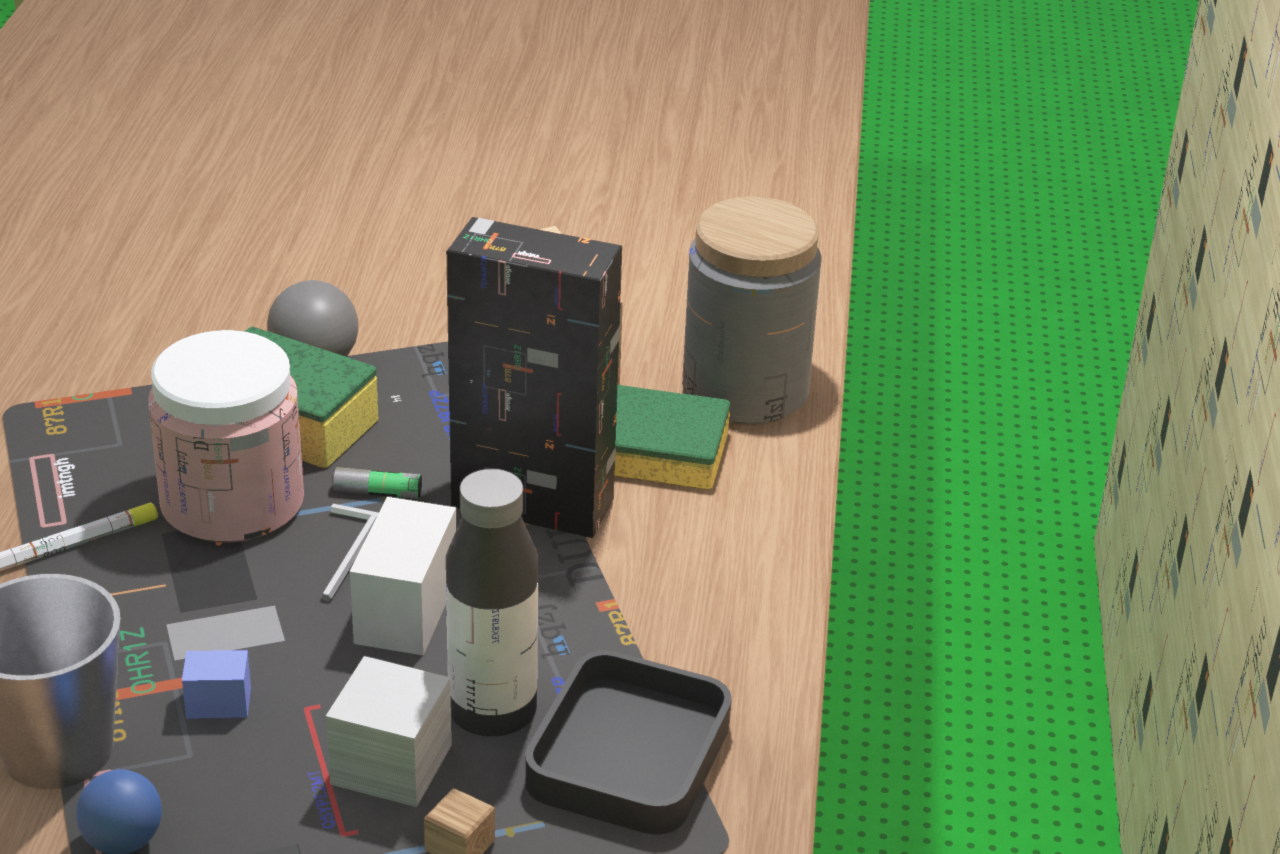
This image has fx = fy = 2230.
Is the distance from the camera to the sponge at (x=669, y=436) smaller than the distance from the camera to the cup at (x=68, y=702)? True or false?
False
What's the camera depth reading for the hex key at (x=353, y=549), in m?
1.25 m, roughly.
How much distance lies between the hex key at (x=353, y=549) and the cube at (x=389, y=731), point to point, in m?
Best guess: 0.20 m.
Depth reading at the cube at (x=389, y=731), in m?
I'd say 1.07 m.
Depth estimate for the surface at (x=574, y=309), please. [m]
Roughly 1.19 m.
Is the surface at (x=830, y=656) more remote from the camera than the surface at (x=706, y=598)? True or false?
True
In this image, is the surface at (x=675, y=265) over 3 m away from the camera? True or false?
False
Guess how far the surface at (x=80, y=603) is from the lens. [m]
Its depth is about 1.10 m.
